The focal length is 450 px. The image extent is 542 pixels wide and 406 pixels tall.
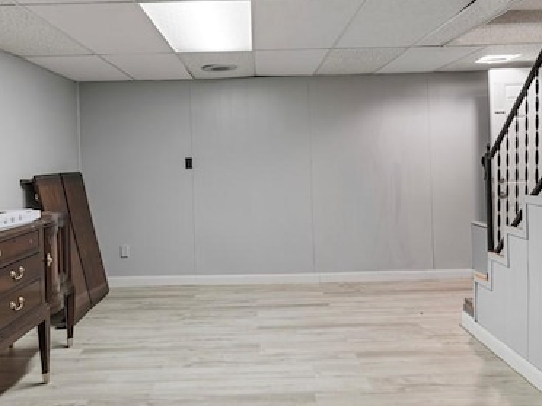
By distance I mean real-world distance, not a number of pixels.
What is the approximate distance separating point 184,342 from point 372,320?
1.56 meters

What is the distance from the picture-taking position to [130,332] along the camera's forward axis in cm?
370

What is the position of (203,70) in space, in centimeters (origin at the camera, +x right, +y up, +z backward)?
(-68, 133, -443)

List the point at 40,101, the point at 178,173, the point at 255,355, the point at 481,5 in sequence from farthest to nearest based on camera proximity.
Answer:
1. the point at 178,173
2. the point at 40,101
3. the point at 255,355
4. the point at 481,5

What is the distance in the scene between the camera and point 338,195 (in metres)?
5.09

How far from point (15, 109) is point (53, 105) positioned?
73 cm

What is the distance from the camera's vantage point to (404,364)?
10.1 feet

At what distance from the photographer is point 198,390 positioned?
2763 millimetres

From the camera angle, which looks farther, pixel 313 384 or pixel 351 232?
pixel 351 232

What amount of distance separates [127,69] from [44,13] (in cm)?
166

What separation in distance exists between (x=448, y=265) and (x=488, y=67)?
2174 millimetres

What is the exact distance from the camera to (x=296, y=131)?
503cm

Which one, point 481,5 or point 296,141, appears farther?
point 296,141

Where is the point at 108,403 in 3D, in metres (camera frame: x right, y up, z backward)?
(-0.92, -1.13, -2.60)

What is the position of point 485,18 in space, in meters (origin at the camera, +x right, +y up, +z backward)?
(1.41, 1.23, -2.99)

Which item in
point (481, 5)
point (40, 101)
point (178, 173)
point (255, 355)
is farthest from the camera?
point (178, 173)

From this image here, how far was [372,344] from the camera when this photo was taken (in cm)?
342

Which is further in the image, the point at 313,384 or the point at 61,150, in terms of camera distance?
the point at 61,150

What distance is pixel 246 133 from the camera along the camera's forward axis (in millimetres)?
5000

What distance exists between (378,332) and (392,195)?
1.89m

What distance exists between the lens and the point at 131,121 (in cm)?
492

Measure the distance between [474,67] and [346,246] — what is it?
2.34m

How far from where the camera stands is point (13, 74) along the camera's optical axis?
11.5 feet
